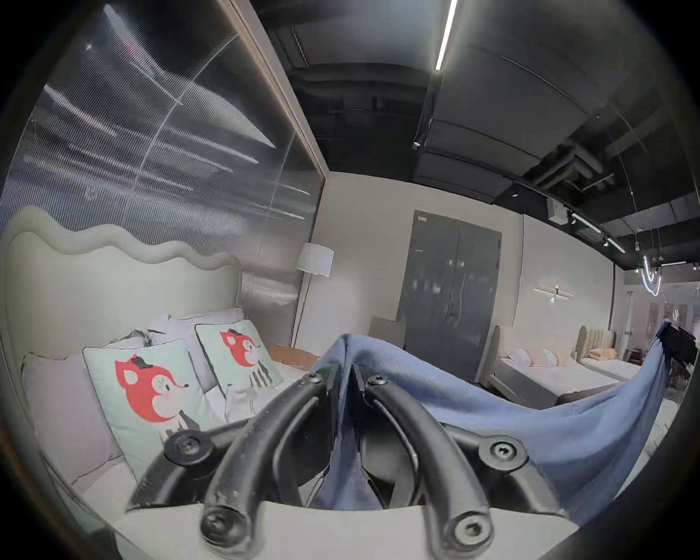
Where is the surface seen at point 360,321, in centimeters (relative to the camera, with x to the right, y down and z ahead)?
(13.2, 56.7, 277.8)

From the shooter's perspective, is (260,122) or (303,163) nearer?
(260,122)

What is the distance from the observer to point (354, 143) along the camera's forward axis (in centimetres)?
291.2

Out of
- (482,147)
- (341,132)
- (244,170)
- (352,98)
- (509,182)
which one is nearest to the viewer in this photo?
(244,170)

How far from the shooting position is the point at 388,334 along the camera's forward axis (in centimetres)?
198.9

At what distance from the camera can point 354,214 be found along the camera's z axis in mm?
2865

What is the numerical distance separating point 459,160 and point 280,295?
264.0 cm

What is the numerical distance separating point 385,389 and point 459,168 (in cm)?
286.3

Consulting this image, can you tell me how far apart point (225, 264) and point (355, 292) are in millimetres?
1852

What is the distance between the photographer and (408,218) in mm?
2779

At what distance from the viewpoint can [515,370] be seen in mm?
1861

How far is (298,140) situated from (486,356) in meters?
3.806

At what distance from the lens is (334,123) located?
289.8cm

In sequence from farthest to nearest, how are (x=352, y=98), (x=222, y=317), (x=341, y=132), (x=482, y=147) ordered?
(x=341, y=132), (x=352, y=98), (x=482, y=147), (x=222, y=317)

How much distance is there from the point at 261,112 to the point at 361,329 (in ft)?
8.785

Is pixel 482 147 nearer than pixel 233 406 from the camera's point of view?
No

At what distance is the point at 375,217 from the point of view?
111.45 inches

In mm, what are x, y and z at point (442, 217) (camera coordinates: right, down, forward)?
(1335, -905, 2722)

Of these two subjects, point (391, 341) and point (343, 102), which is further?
point (343, 102)

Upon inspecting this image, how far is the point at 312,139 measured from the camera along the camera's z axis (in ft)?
6.779

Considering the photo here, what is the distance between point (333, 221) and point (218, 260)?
6.524ft

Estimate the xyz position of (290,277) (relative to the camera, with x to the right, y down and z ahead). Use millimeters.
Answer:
(-724, -30, 2452)

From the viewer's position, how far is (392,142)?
282.7 centimetres
